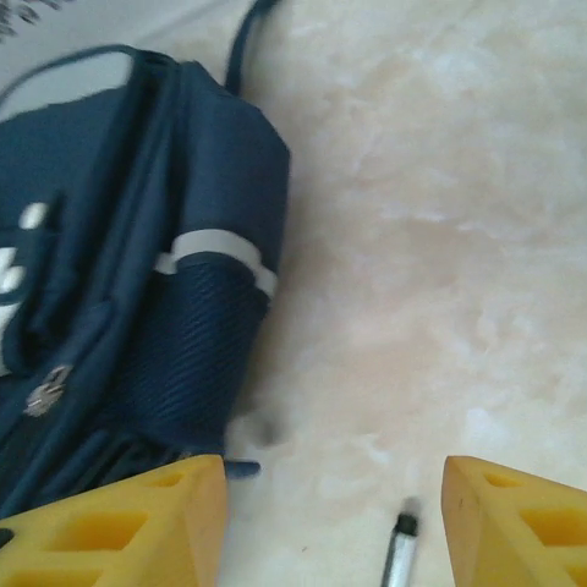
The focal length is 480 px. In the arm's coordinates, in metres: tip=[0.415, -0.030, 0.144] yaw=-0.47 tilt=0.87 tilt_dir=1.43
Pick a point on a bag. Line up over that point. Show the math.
Bag: pixel (115, 190)
Spot straight below the gripper: (442, 476)
Offset right in the picture ≈ -0.134 m
Offset up in the picture ≈ 0.132 m
Picture right, in the arm's axes = (cos(yaw), sin(yaw)) = (cos(-0.47), sin(-0.47)) = (0.892, -0.453)
Picture up, in the arm's axes = (-sin(yaw), cos(yaw)) = (0.453, 0.892)
Move = offset right × picture right + offset up × picture up = -0.134 × (0.892, -0.453) + 0.132 × (0.453, 0.892) = (-0.060, 0.178) m
New position = tip + move = (0.415, -0.030) + (-0.060, 0.178) = (0.355, 0.148) m
Distance to move = √((-0.060)² + 0.178²) = 0.188 m
Lined up already (within 0.02 m)? 0.188 ≥ 0.02, so no
